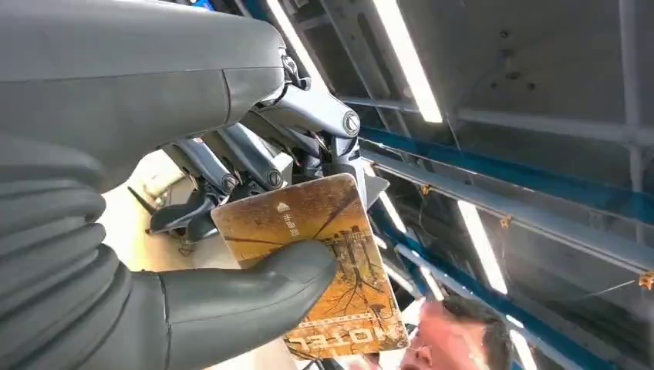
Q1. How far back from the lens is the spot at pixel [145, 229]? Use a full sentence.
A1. In this image, the depth of the spot at pixel [145, 229] is roughly 99.6 centimetres.

